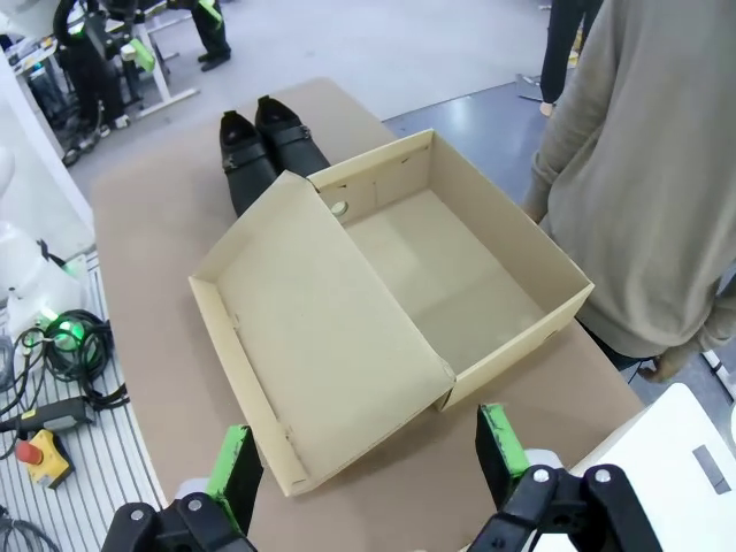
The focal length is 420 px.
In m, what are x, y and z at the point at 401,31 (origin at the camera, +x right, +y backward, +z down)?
(0.271, -2.466, -1.740)

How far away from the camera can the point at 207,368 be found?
554mm

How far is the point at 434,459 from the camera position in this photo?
1.459 feet

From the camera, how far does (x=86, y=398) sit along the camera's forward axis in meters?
0.586

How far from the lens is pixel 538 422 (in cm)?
44.2

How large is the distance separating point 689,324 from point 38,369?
1.082m

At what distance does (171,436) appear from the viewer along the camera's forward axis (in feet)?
1.667

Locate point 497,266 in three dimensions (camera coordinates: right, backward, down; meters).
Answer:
(0.188, -0.561, -0.032)

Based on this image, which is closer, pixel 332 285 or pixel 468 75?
pixel 332 285

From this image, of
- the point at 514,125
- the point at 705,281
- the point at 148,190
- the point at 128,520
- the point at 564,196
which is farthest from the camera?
the point at 514,125

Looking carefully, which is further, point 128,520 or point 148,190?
point 148,190

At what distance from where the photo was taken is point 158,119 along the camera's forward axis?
7.507 ft

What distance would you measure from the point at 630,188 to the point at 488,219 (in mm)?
203

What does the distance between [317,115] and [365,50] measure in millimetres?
1945

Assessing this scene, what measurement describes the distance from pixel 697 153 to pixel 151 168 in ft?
3.203

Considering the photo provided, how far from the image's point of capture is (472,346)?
19.83 inches

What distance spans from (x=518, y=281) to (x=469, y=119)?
5.464 feet

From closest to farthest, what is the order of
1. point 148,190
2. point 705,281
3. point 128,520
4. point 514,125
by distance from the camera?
point 128,520, point 705,281, point 148,190, point 514,125

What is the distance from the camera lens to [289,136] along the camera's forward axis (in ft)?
2.175

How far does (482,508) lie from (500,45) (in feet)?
8.690

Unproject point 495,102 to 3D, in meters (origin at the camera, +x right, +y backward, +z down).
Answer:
(0.700, -1.985, -0.978)

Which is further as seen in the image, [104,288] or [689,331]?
[104,288]

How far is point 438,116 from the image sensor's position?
1.973 meters
